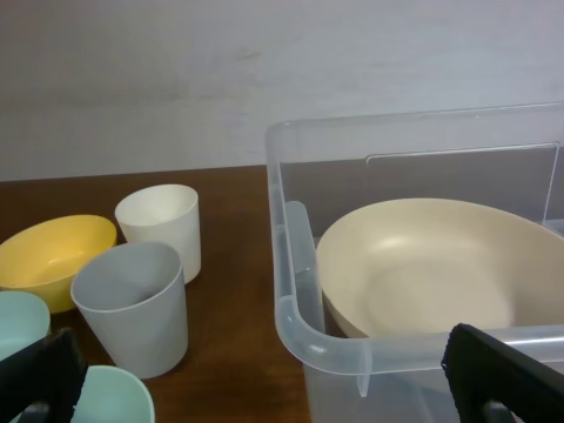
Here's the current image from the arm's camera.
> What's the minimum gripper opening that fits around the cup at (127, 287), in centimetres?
6.8 centimetres.
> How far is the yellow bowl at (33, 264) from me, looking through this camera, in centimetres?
39.7 centimetres.
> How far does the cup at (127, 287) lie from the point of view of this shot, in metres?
0.299 metres.
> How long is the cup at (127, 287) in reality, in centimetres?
9.9 centimetres.
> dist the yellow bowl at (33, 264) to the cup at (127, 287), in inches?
6.6 inches.
